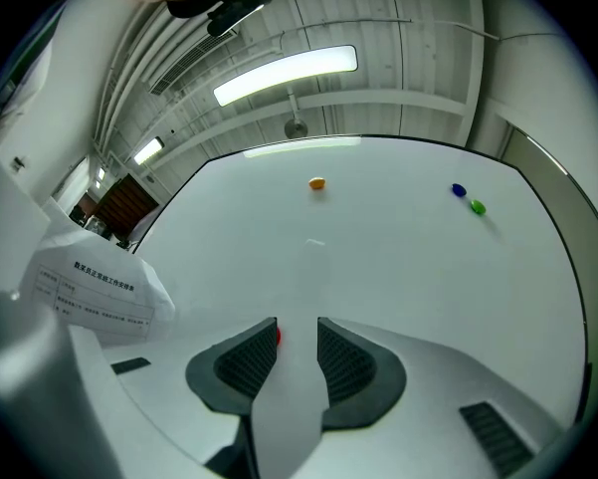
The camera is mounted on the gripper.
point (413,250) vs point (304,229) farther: point (304,229)
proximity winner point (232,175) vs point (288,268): point (288,268)
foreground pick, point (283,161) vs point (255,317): point (255,317)
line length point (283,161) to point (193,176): 0.435 m
